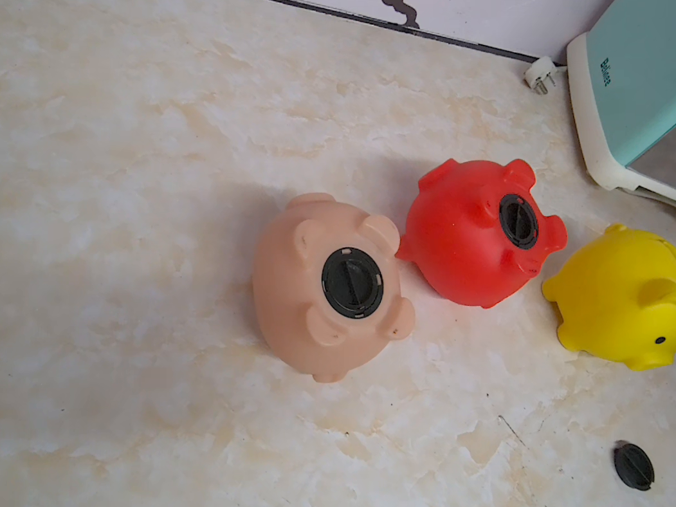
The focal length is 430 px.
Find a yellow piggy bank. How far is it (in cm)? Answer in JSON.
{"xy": [631, 300], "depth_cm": 35.9}
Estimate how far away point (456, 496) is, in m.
0.338
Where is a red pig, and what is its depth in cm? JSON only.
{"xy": [482, 239], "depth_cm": 32.7}
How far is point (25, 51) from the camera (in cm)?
38.8
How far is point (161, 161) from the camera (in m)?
0.382
